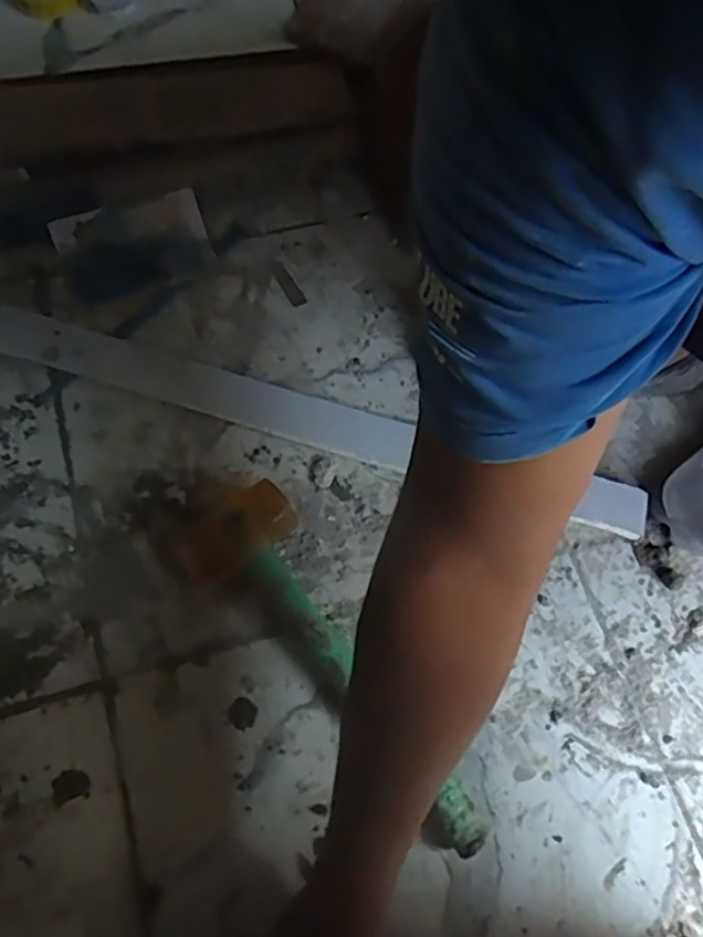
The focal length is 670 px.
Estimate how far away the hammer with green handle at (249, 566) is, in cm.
50.9
